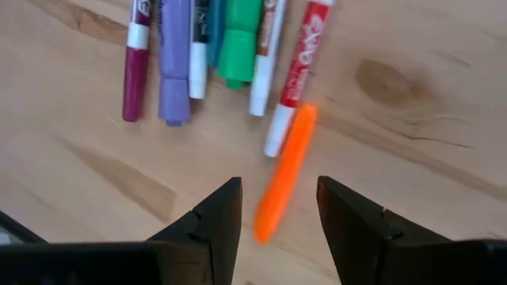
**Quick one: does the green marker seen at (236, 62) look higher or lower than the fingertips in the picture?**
Higher.

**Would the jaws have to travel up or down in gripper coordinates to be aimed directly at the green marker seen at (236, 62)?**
up

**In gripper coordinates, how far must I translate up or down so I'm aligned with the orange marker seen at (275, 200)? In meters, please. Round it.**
down 0.03

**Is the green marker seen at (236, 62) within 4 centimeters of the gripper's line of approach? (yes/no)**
No.

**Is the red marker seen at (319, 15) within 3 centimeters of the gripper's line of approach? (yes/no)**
No.

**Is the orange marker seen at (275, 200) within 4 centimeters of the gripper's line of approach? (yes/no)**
Yes.

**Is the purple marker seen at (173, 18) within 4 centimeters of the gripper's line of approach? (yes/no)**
No.

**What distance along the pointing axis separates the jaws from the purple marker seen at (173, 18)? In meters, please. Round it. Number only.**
0.05

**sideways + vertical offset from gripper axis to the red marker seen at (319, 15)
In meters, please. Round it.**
right 0.02, then up 0.07

